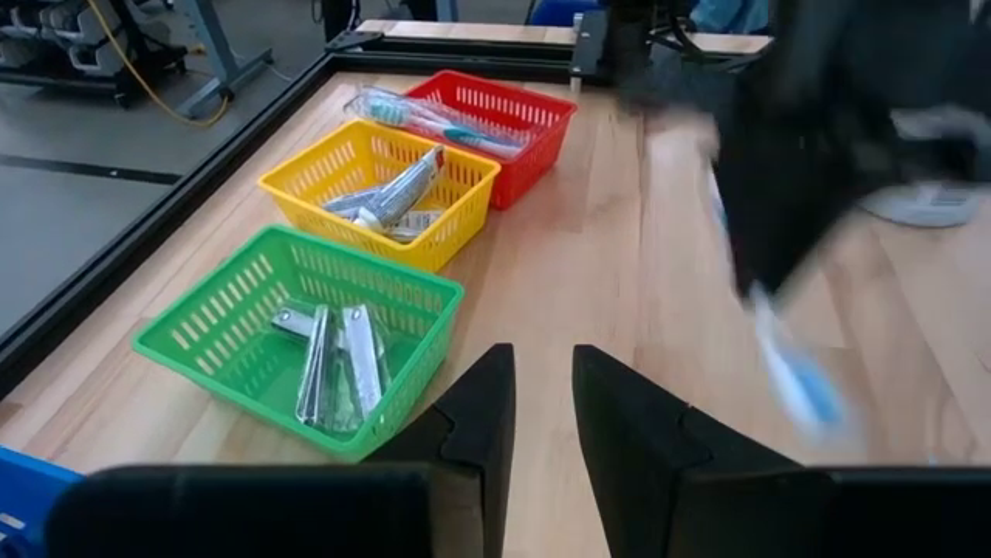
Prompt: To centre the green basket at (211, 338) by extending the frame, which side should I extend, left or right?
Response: left

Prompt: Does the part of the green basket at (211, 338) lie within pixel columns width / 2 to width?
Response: no

